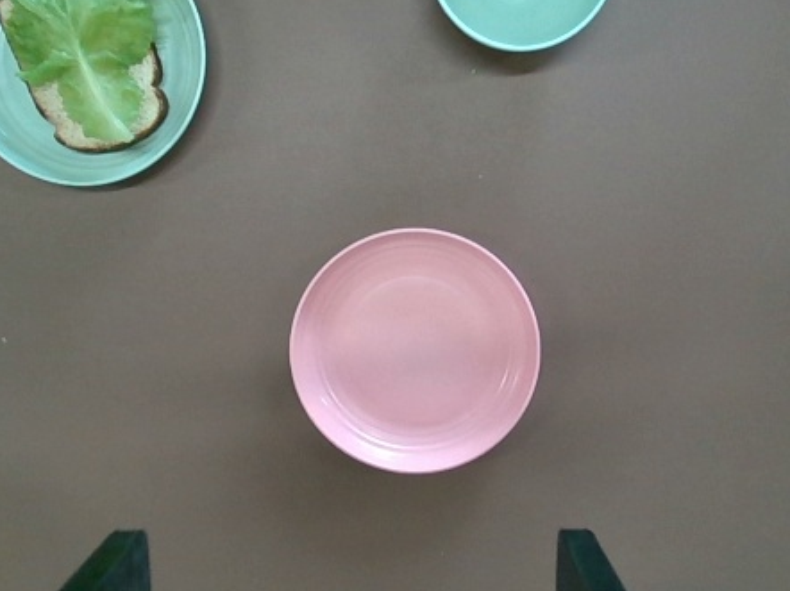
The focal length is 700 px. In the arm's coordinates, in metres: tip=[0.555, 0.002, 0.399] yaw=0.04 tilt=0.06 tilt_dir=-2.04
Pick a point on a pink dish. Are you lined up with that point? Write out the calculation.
Pink dish: at (415, 350)
Spot straight below the gripper: (400, 292)
Gap right in the picture ≈ 0.011 m
Gap up in the picture ≈ -0.047 m
Picture right, in the arm's axes = (cos(yaw), sin(yaw)) = (cos(0.04), sin(0.04)) = (0.999, 0.040)
Picture up, in the arm's axes = (-sin(yaw), cos(yaw)) = (-0.040, 0.999)
Move = gap right × picture right + gap up × picture up = 0.011 × (0.999, 0.040) + (-0.047) × (-0.040, 0.999) = (0.013, -0.047) m
Target = tip + move = (0.555, 0.002) + (0.013, -0.047) = (0.568, -0.045) m
Length of the move = √(0.013² + (-0.047)²) = 0.049 m
Lined up (within 0.02 m)? 0.049 ≥ 0.02, so no
